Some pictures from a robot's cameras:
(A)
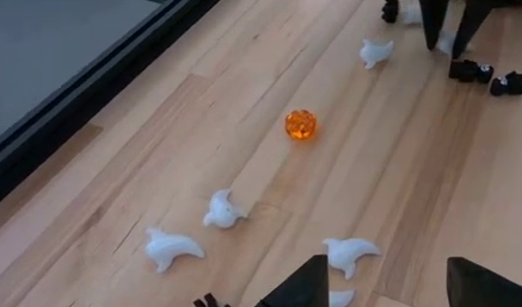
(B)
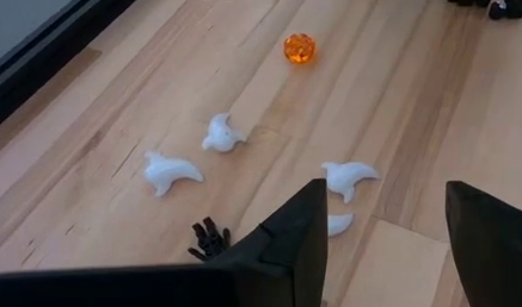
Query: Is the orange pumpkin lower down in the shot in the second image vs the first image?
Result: No
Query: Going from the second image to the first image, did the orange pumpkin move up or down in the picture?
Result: Down
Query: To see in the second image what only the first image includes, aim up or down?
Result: Up
